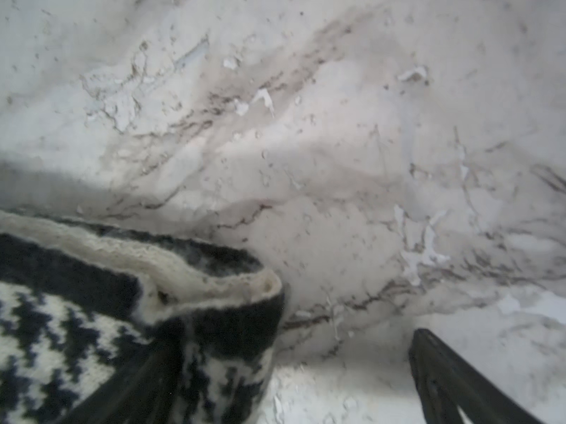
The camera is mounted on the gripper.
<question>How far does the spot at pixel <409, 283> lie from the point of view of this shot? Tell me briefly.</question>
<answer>9.6 cm or so.</answer>
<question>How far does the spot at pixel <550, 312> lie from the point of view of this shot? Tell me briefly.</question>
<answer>9.0 cm or so.</answer>
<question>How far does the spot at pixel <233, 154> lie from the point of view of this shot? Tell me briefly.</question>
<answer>10.3 cm or so.</answer>
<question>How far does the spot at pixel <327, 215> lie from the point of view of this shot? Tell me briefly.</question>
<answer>9.9 cm or so.</answer>
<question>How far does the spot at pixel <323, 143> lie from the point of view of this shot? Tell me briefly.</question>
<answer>9.8 cm or so.</answer>
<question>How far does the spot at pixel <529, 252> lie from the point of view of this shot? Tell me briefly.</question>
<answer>9.1 cm or so.</answer>
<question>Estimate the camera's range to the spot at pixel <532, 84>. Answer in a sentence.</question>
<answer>It's about 8.9 cm away.</answer>
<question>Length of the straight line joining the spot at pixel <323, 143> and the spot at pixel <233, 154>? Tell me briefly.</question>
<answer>Somewhere around 3.8 cm.</answer>
